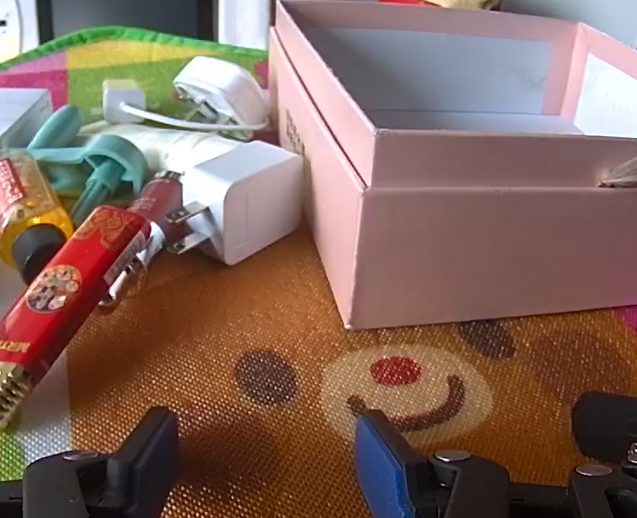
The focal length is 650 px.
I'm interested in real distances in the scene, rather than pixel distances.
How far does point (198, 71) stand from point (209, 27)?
97.8 centimetres

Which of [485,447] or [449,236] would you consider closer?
[485,447]

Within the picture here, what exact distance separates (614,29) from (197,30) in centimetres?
108.8

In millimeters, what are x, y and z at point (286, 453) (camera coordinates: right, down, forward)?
(-8, 51, 167)

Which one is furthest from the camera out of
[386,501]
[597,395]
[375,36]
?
[375,36]

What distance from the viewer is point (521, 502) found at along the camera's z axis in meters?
0.09

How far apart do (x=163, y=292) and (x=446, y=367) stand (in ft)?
0.32

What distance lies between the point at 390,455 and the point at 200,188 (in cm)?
14.0

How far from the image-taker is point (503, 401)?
0.19 metres

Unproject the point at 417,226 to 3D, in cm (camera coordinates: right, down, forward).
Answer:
(3.0, -1.0, 19.3)

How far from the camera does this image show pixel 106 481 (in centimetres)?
9.6

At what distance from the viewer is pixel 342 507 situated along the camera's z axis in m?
0.15

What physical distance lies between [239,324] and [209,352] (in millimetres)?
16

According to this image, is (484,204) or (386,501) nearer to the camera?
(386,501)

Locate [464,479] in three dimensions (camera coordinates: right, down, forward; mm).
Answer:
(23, 34, 95)

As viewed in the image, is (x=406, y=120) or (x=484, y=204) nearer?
(x=484, y=204)

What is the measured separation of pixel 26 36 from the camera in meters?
1.20

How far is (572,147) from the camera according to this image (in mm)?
190

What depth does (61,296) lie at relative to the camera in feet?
0.59

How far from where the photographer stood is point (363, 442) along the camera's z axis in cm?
13.4

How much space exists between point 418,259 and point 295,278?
0.173ft

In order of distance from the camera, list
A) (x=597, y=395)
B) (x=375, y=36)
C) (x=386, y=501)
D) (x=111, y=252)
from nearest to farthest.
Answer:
(x=386, y=501), (x=597, y=395), (x=111, y=252), (x=375, y=36)

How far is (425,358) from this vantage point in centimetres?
20.2
